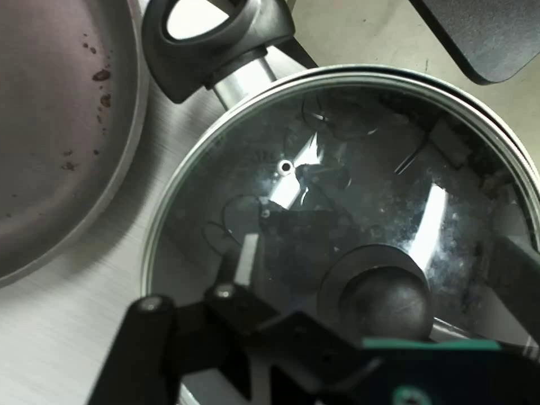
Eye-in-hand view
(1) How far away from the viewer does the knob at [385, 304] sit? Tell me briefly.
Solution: Close to 18.9 cm.
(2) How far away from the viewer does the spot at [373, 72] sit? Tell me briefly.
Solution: Close to 22.7 cm.
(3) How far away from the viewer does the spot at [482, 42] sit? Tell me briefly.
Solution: Close to 28.3 cm.
